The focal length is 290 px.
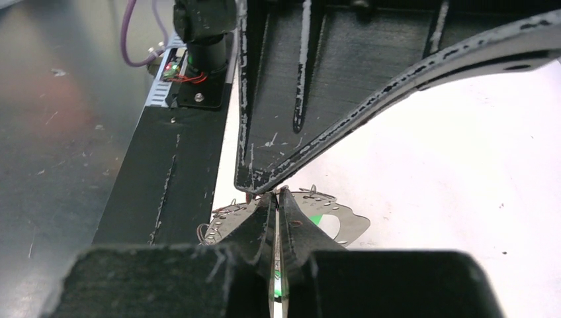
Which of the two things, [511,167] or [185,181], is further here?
[511,167]

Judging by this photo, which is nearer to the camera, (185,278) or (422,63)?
(185,278)

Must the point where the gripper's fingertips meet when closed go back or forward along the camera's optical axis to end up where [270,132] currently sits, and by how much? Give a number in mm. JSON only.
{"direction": "back", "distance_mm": 38}

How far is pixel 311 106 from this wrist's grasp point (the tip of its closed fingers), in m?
0.06

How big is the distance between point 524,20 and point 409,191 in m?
0.37

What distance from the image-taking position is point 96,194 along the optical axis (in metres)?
0.36

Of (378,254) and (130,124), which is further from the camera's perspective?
(130,124)

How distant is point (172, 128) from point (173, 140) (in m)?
0.02

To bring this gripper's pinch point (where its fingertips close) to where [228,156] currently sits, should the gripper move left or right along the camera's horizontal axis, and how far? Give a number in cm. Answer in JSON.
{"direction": "left", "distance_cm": 7.3}

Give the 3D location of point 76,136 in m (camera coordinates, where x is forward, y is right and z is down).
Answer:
(0.398, -0.288, -0.035)

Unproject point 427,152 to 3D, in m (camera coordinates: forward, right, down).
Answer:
(0.450, 0.232, -0.014)

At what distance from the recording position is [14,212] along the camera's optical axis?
13.15 inches

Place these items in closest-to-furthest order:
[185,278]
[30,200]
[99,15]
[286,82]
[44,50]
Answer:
1. [185,278]
2. [286,82]
3. [30,200]
4. [44,50]
5. [99,15]

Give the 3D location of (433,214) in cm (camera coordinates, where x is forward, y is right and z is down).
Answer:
(39.2, 21.1, 7.3)

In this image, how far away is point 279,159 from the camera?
4.39 inches

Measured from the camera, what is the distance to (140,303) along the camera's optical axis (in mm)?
29

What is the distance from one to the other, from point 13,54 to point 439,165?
2.337ft

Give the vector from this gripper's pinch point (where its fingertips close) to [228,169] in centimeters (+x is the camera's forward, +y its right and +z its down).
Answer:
(24.6, -7.1, -0.7)

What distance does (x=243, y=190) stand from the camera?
0.12 meters

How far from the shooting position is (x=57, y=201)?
34.6 centimetres

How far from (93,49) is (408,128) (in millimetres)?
560

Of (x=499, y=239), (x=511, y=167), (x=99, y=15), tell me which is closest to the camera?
(x=499, y=239)

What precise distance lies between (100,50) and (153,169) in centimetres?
27.5

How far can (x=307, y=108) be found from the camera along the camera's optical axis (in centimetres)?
10.5

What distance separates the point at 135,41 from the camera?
1.702ft

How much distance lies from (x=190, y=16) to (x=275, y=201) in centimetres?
36.1

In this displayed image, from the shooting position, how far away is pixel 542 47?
7.0 cm
